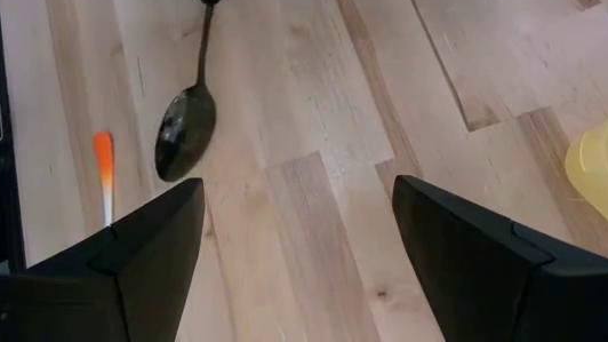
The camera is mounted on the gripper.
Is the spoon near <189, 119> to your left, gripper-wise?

Yes.

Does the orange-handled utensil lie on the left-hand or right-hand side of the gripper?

left

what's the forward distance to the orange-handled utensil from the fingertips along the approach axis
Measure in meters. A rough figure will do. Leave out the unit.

0.19

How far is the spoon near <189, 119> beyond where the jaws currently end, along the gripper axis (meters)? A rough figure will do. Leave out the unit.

0.15

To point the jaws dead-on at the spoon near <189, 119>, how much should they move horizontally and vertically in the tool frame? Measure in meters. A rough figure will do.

0.07 left, 0.03 down

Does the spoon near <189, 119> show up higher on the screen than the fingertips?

Yes.

